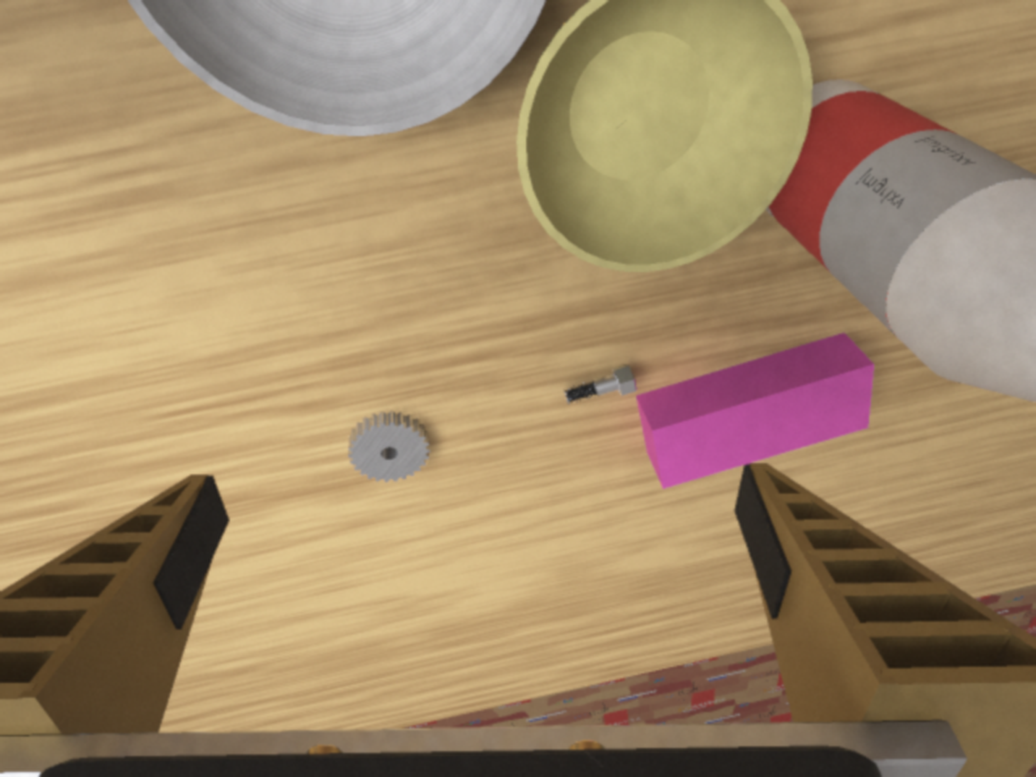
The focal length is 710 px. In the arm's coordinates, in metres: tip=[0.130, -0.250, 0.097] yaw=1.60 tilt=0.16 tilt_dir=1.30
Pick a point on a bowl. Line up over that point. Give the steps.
Bowl: pixel (662, 127)
Spot straight below the gripper: (431, 196)
Gap right in the image ≈ 0.087 m
Gap up in the image ≈ 0.020 m
Image right, in the arm's axes = (cos(yaw), sin(yaw)) = (cos(1.60), sin(1.60)) = (-0.029, 1.000)
Image up, in the arm's axes = (-sin(yaw), cos(yaw)) = (-1.000, -0.029)
Move = gap right × image right + gap up × image up = 0.087 × (-0.029, 1.000) + 0.020 × (-1.000, -0.029) = (-0.023, 0.086) m
New position = tip + move = (0.130, -0.250) + (-0.023, 0.086) = (0.107, -0.164) m
Distance to move = √((-0.023)² + 0.086²) = 0.089 m
Lined up before moving (within 0.02 m)? 0.089 ≥ 0.02, so no
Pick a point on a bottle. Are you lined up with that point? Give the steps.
Bottle: pixel (920, 233)
Spot straight below the gripper: (431, 196)
Gap right in the image ≈ 0.130 m
Gap up in the image ≈ 0.018 m (as if seen from straight overhead; perspective puts the point's pixel below the landing spot)
Image right, in the arm's axes = (cos(yaw), sin(yaw)) = (cos(1.60), sin(1.60)) = (-0.029, 1.000)
Image up, in the arm's axes = (-sin(yaw), cos(yaw)) = (-1.000, -0.029)
Move = gap right × image right + gap up × image up = 0.130 × (-0.029, 1.000) + 0.018 × (-1.000, -0.029) = (-0.022, 0.129) m
New position = tip + move = (0.130, -0.250) + (-0.022, 0.129) = (0.108, -0.121) m
Distance to move = √((-0.022)² + 0.129²) = 0.131 m
Lined up (within 0.02 m)? 0.131 ≥ 0.02, so no
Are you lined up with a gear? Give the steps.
Gear: pixel (389, 445)
Spot straight below the gripper: (431, 196)
Gap right in the image ≈ -0.032 m
Gap up in the image ≈ -0.115 m
Image right, in the arm's axes = (cos(yaw), sin(yaw)) = (cos(1.60), sin(1.60)) = (-0.029, 1.000)
Image up, in the arm's axes = (-sin(yaw), cos(yaw)) = (-1.000, -0.029)
Move = gap right × image right + gap up × image up = -0.032 × (-0.029, 1.000) + (-0.115) × (-1.000, -0.029) = (0.116, -0.029) m
New position = tip + move = (0.130, -0.250) + (0.116, -0.029) = (0.246, -0.279) m
Distance to move = √(0.116² + (-0.029)²) = 0.120 m
Lined up (within 0.02 m)? 0.120 ≥ 0.02, so no
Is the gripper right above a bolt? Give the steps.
Bolt: pixel (604, 386)
Spot straight below the gripper: (431, 196)
Gap right in the image ≈ 0.069 m
Gap up in the image ≈ -0.095 m
Image right, in the arm's axes = (cos(yaw), sin(yaw)) = (cos(1.60), sin(1.60)) = (-0.029, 1.000)
Image up, in the arm's axes = (-sin(yaw), cos(yaw)) = (-1.000, -0.029)
Move = gap right × image right + gap up × image up = 0.069 × (-0.029, 1.000) + (-0.095) × (-1.000, -0.029) = (0.093, 0.072) m
New position = tip + move = (0.130, -0.250) + (0.093, 0.072) = (0.223, -0.178) m
Distance to move = √(0.093² + 0.072²) = 0.118 m
Lined up (within 0.02 m)? 0.118 ≥ 0.02, so no
